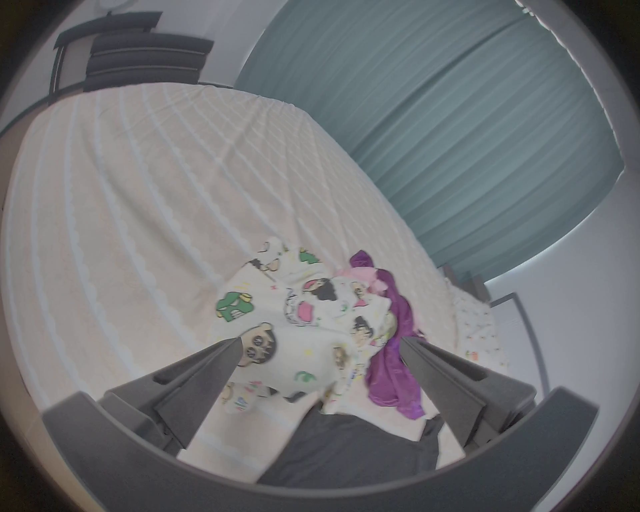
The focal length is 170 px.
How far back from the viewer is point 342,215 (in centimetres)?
54.9

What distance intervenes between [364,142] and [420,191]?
0.607 meters

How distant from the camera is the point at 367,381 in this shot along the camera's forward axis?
0.295 m

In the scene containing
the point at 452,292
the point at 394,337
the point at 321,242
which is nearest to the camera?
the point at 394,337

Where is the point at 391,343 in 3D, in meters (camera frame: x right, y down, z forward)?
(0.145, 0.175, 0.309)

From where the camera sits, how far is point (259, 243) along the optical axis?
0.303 m

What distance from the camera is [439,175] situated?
3.597ft

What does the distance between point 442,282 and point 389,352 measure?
989 mm

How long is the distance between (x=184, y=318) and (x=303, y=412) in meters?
0.216

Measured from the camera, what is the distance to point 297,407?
0.205m

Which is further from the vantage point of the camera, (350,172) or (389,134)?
(389,134)

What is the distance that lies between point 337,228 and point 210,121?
49.3 cm

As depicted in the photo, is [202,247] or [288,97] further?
[288,97]

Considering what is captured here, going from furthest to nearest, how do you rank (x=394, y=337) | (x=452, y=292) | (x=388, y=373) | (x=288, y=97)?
(x=288, y=97) → (x=452, y=292) → (x=394, y=337) → (x=388, y=373)

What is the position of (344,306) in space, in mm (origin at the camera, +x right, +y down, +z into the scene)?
(37, 73, 247)

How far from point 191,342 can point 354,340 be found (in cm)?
21.2

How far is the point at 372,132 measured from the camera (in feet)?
3.826

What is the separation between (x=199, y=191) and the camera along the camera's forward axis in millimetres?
268

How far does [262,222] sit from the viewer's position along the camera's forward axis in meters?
0.331

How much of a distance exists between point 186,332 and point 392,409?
1.433ft

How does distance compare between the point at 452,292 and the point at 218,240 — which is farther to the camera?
the point at 452,292

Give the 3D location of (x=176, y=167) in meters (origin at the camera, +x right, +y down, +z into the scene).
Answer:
(-0.276, -0.171, 0.252)

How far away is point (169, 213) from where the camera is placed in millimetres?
216
